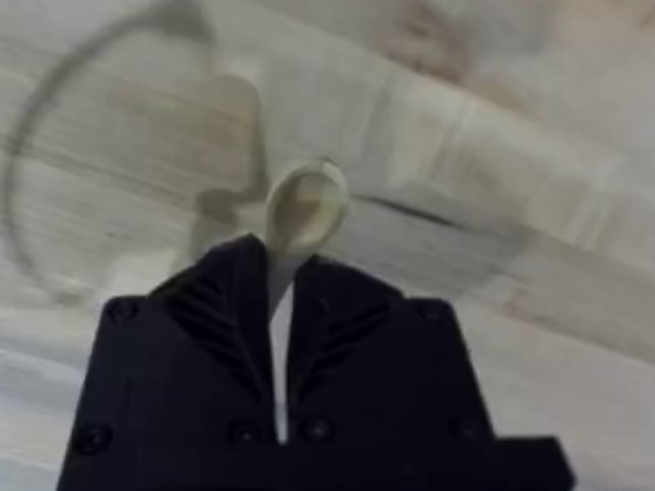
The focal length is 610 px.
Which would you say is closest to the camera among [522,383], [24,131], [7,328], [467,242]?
[24,131]

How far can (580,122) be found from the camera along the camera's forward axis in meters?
0.29

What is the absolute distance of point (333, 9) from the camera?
24.7 cm

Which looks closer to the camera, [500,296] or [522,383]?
[500,296]

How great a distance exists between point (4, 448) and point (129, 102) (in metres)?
0.18

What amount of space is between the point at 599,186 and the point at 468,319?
3.53 inches

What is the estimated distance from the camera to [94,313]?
27.1 centimetres

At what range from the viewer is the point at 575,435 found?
0.36 meters

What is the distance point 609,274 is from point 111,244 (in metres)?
0.25

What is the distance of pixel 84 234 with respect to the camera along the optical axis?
10.14 inches

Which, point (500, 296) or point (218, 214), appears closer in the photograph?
point (218, 214)

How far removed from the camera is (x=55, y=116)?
0.779 ft

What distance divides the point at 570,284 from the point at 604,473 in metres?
0.13

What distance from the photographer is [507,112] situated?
281 millimetres

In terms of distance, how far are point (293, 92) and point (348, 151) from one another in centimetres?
3.6

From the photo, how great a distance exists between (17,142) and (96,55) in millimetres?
48

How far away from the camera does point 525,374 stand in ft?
1.10

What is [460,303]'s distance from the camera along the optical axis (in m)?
0.31

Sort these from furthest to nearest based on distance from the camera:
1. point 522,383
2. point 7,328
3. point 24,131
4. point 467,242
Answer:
point 522,383
point 467,242
point 7,328
point 24,131

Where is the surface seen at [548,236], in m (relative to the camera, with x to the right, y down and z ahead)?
(0.107, -0.005, 0.309)

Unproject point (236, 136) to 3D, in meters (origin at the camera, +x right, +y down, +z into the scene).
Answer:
(-0.039, -0.047, 0.257)

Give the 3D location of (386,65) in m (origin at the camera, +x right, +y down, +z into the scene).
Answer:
(0.025, -0.077, 0.260)

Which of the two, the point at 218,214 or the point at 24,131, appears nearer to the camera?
the point at 24,131
